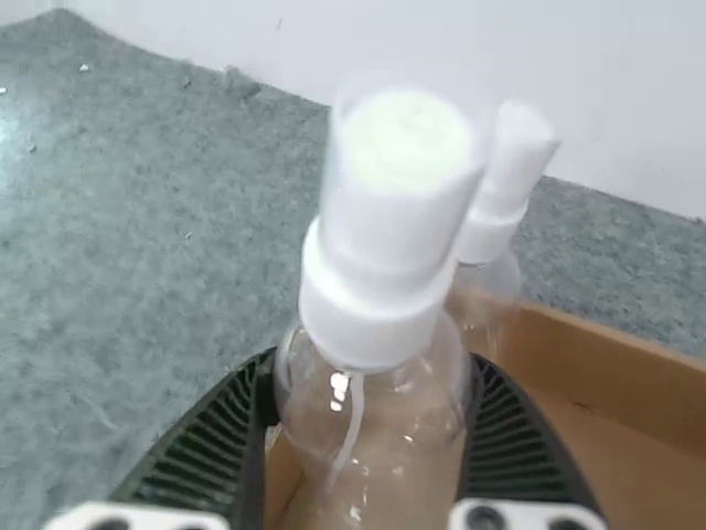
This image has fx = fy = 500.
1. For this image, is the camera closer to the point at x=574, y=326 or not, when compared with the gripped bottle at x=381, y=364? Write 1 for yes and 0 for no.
0
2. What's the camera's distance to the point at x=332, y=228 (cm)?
Around 7.0 centimeters
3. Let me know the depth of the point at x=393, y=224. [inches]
Around 2.5 inches
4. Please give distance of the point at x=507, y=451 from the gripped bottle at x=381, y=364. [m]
Around 0.028 meters
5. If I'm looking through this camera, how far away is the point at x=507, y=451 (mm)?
Around 91 millimeters
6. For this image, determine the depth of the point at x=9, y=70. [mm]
Around 438 millimeters
